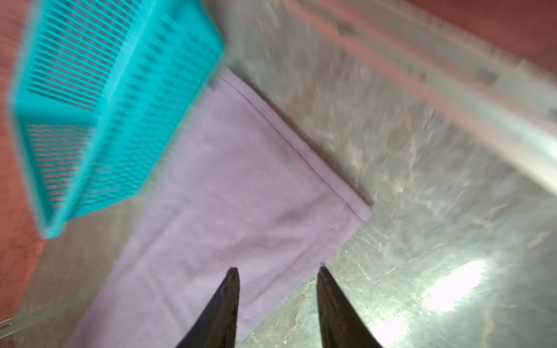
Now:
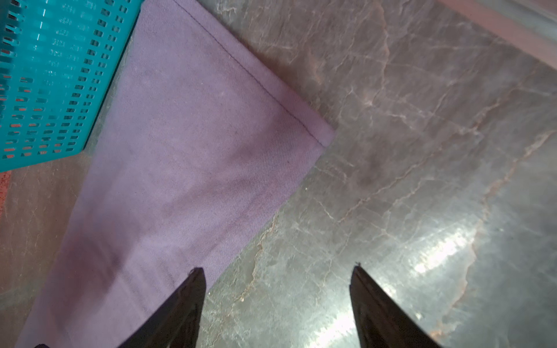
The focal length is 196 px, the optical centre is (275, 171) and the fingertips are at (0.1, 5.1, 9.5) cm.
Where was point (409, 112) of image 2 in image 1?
[433, 201]
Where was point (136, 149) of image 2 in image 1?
[191, 199]
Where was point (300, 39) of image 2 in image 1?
[342, 132]
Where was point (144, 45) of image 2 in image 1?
[207, 118]
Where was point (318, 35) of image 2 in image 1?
[357, 131]
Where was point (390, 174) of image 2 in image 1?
[419, 248]
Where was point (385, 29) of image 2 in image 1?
[412, 135]
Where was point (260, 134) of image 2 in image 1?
[308, 204]
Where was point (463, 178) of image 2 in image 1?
[480, 259]
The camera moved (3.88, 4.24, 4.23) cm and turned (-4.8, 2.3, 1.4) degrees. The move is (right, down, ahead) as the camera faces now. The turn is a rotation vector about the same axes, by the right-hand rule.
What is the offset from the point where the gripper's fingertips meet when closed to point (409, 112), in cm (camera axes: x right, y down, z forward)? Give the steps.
Match in image 1: (433, 201)
Lens distortion: small, but non-square pixels can throw off triangulation
Estimated depth ≈ 12.7 cm
Right of the camera ≈ 8.7 cm
Down from the camera ≈ -3.6 cm
From the fingertips = (right, down, depth) - fingertips = (8.7, -3.6, 12.7) - (0.1, 5.1, 9.5) = (8.6, -8.7, 3.2) cm
Is that point where the fingertips would close? no
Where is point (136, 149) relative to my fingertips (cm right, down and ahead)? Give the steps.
Match in image 1: (191, 199)
Lens distortion: small
Without the rotation = (191, 199) rotated by (4.8, -2.3, -1.4) degrees = (183, 185)
Disparity in x = 183 - 136 = 47 px
Pixels from centre = 183 - 275 = -92 px
Depth = (focal length * move right - pixels from centre * move ahead) / disparity = (196 * 3.88 - (-92) * 4.23) / 47 = (760.48 - (-389.16)) / 47 = 1149.64 / 47 = 24.5 cm
Right of the camera ≈ -17.4 cm
Down from the camera ≈ -2.5 cm
From the fingertips = (right, down, depth) - fingertips = (-17.4, -2.5, 24.5) - (0.1, 5.1, 9.5) = (-17.5, -7.6, 15.0) cm
Is that point where the fingertips would close? no
